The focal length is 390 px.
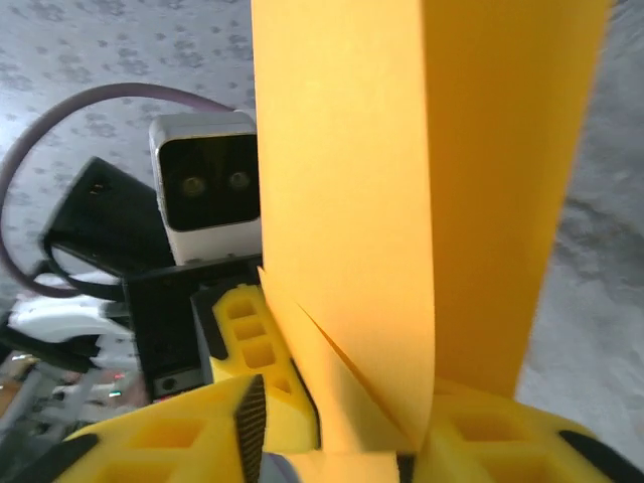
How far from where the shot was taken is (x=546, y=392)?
34.2cm

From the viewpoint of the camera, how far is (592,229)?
1.236 feet

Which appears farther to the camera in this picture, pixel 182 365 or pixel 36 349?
pixel 36 349

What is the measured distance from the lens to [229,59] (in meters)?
0.636

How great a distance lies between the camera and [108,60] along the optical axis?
1.932 ft

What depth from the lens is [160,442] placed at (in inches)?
2.74

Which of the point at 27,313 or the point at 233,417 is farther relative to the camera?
the point at 27,313

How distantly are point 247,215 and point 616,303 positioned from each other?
1.071 ft

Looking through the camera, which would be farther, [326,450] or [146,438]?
[326,450]

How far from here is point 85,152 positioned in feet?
2.146

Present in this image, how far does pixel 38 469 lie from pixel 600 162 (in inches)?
19.34

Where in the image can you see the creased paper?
(403, 151)

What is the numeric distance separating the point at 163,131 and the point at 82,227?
0.105 meters

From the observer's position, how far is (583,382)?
0.321 m

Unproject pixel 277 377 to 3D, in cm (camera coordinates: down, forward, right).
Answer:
(4.3, 12.5, -1.5)

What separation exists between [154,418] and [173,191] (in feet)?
0.332

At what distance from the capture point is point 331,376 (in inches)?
4.14

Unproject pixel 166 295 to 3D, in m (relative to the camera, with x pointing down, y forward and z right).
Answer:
(0.023, 0.166, -0.066)
